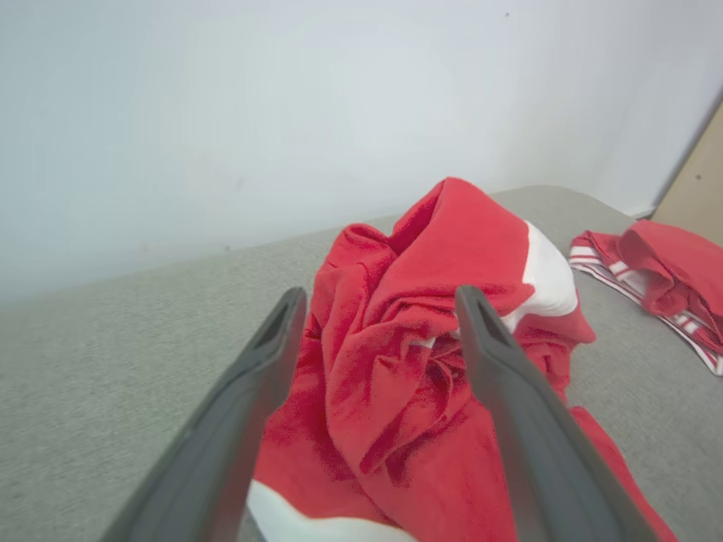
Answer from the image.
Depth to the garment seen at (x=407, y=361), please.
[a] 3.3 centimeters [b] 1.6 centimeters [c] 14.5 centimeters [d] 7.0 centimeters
c

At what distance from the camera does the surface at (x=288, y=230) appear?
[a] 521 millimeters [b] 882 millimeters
a

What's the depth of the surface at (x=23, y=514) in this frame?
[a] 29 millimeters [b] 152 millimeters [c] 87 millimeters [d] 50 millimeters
b

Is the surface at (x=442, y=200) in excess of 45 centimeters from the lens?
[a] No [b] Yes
a

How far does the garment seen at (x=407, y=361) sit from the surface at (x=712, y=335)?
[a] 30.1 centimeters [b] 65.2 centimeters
a

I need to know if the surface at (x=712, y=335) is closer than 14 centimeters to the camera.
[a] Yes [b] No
b

